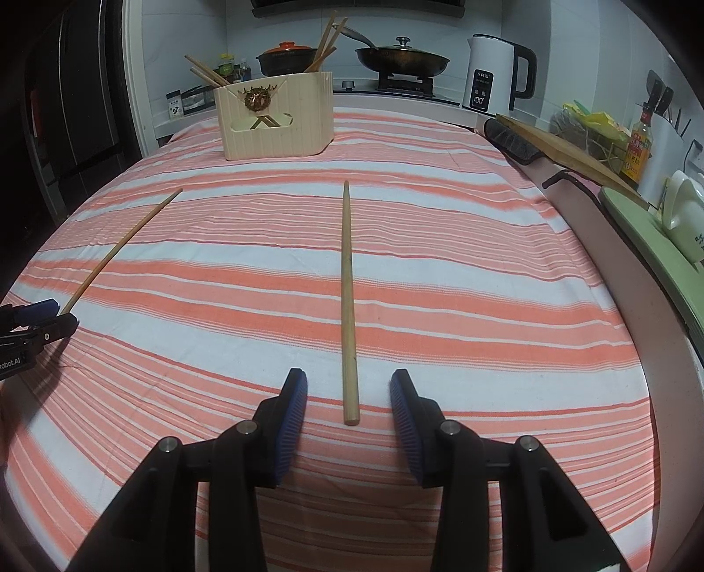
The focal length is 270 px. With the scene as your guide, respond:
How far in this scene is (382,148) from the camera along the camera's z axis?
13.83 inches

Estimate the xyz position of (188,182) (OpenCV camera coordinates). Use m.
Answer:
(-0.219, -0.167, 0.299)

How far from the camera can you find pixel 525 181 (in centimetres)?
29.2

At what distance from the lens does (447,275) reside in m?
0.17

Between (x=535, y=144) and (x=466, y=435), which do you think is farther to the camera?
(x=535, y=144)

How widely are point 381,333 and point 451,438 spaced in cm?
7.7

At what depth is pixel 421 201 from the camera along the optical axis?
0.24 meters

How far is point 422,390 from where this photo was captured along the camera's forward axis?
0.396ft

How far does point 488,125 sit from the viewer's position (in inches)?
16.39

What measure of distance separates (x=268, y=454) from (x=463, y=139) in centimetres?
56.8

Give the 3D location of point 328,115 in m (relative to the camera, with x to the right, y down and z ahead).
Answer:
(-0.028, -0.286, 0.337)

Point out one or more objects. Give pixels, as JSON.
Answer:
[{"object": "wooden board", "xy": [563, 148]}, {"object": "green tray", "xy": [651, 233]}, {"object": "red-lidded pot", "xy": [286, 55]}, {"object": "pan", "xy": [403, 57]}, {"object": "white kettle", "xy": [500, 82]}]

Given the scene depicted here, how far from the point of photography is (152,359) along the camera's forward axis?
0.418 ft

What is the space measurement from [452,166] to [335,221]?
21.2 cm

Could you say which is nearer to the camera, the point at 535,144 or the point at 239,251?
the point at 239,251

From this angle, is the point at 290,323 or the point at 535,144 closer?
the point at 290,323

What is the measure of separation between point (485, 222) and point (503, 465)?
0.21 m

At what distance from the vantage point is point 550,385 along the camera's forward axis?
11.5 cm
